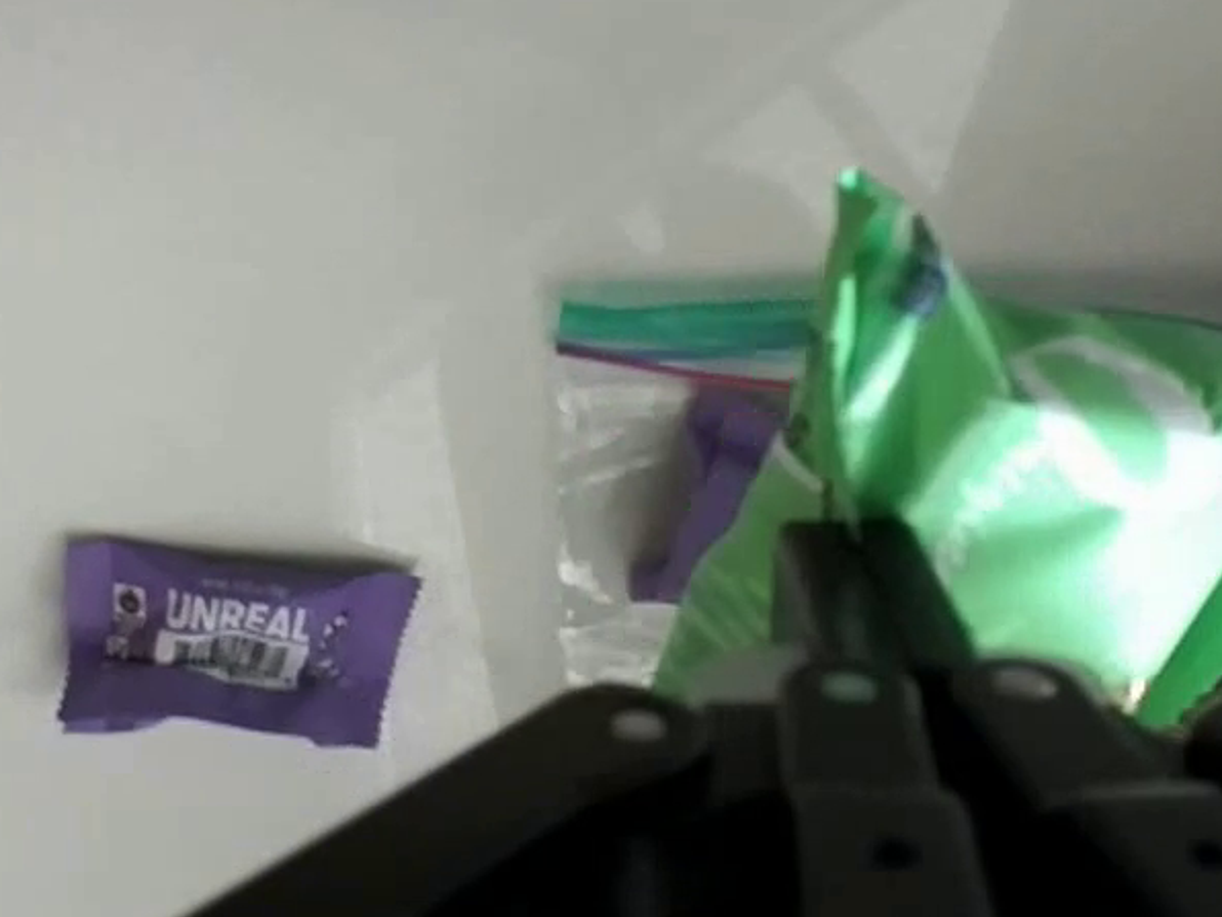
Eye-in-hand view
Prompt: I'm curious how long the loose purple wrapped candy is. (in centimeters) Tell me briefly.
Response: 7.2cm end to end.

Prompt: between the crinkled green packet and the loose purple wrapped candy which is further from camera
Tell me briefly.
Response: Looks like the loose purple wrapped candy.

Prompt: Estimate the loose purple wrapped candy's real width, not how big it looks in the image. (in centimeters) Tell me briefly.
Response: Best guess: 3.8cm.

